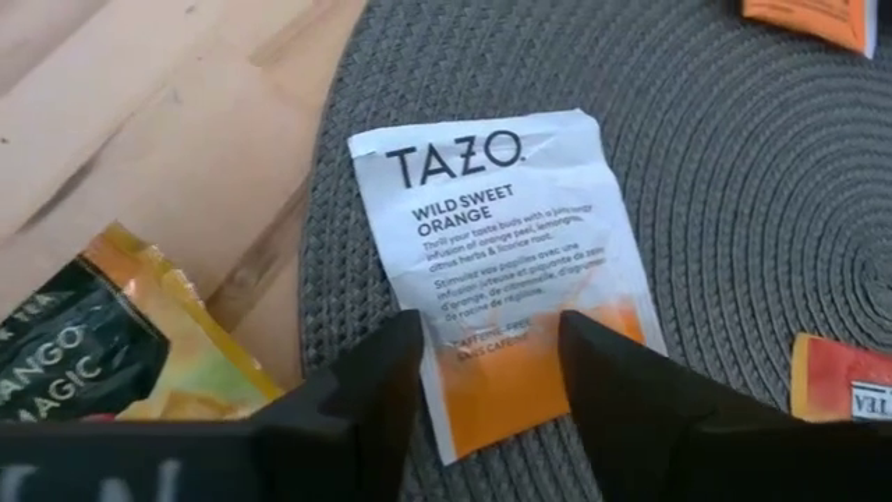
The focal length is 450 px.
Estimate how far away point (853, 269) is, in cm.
13.5
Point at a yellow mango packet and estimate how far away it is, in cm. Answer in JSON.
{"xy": [127, 350], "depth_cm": 8.3}
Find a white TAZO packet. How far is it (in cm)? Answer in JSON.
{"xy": [502, 225], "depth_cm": 10.6}
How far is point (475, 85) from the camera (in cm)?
11.3
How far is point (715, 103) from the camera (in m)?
0.13
